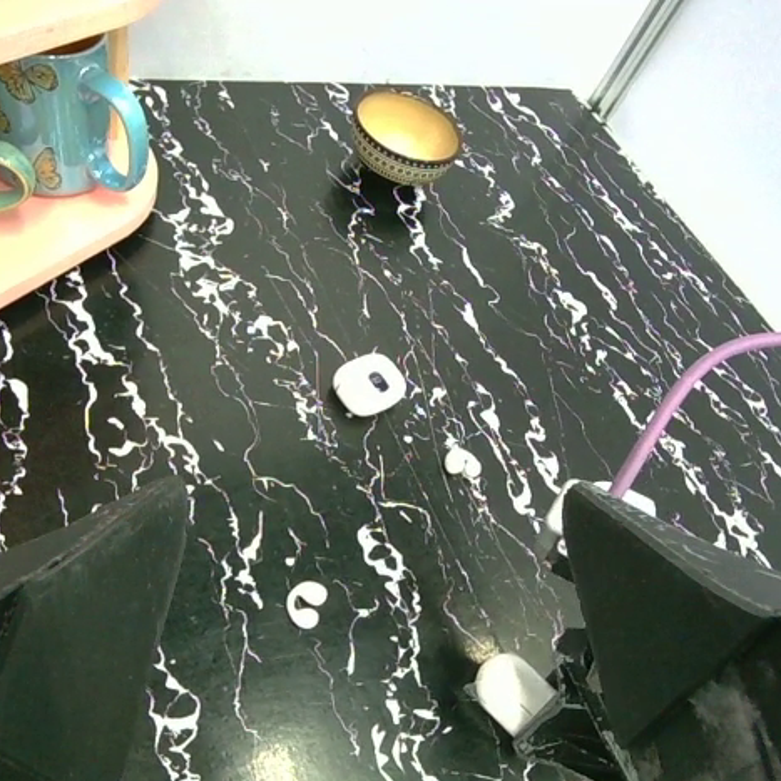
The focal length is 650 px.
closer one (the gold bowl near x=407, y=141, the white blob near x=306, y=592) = The white blob.
